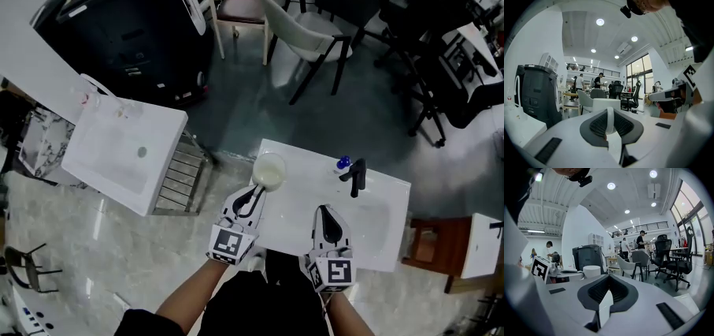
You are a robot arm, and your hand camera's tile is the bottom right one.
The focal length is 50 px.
Q1. the depth at the cup @ (592,270)?
(A) 8 centimeters (B) 5 centimeters (C) 19 centimeters (D) 12 centimeters
A1. C

Q2. Does the spot at (629,216) sit beyond the 200 centimeters mark from the camera?
(A) No (B) Yes
A2. B

Q3. How far off is the spot at (628,265) from whoever took this picture?
(A) 161 centimeters (B) 36 centimeters (C) 76 centimeters (D) 17 centimeters
A3. C

Q4. Estimate the real-world distance between the spot at (637,273) and the cup @ (592,270).
(A) 211 centimeters (B) 134 centimeters (C) 85 centimeters (D) 54 centimeters
A4. C

Q5. Does the spot at (637,273) appear closer to the camera than the spot at (612,241) in this picture?
(A) No (B) Yes
A5. B

Q6. Of the spot at (605,209) and the spot at (623,219), which lies nearer to the camera?
(A) the spot at (605,209) (B) the spot at (623,219)
A6. A

